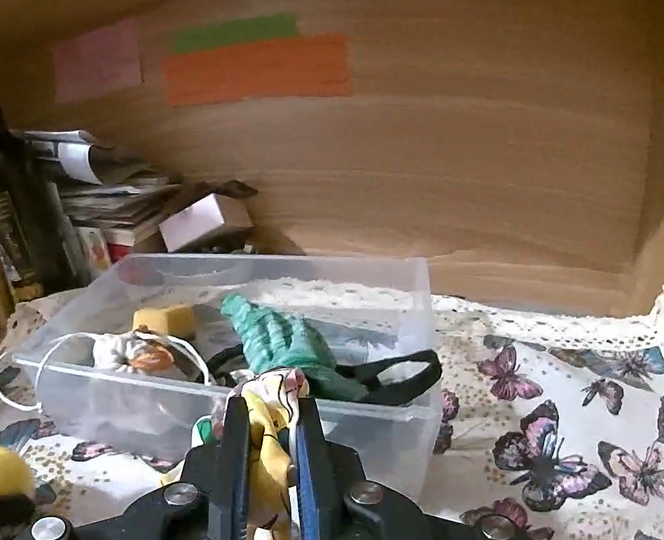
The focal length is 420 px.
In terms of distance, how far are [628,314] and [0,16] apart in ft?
2.233

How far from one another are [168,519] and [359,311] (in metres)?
0.327

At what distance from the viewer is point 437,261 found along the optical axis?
443 millimetres

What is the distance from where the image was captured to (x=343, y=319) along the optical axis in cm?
37.6

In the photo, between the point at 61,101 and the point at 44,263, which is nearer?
the point at 44,263

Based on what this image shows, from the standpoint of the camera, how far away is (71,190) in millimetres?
373

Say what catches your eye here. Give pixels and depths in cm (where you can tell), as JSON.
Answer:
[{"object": "butterfly cloth", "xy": [588, 472], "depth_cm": 20.5}, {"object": "dark bottle", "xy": [10, 197], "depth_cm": 30.9}, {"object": "white mask", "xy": [124, 352], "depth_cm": 22.2}, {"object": "clear bin", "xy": [168, 397]}, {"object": "yellow block", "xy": [165, 320]}, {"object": "patterned scrunchie", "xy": [271, 459], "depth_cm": 9.7}]

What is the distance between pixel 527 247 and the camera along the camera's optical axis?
412mm

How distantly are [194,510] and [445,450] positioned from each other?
21.2cm

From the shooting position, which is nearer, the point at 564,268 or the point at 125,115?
the point at 564,268

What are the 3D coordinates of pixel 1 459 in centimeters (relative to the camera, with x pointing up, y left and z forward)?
(-9.9, 17.4, 15.9)

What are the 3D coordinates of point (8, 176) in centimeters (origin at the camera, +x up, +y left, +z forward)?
(9.8, 29.8, 30.8)

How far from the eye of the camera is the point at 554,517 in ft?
0.614

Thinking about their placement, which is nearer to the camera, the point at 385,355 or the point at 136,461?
the point at 136,461

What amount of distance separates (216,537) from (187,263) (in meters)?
0.307

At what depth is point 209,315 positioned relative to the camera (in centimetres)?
37.9

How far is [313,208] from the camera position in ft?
1.479

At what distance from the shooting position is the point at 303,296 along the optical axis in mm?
400
